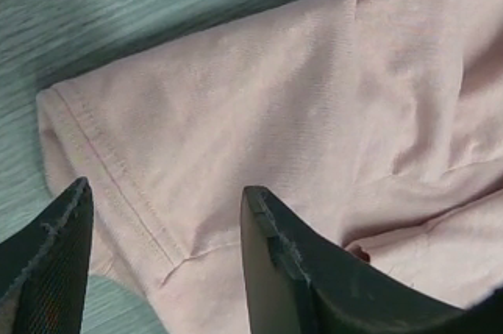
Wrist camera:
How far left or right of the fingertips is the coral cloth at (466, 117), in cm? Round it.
Something like 11 cm right.
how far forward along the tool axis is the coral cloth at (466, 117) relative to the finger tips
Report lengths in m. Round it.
Around 0.07 m to go.
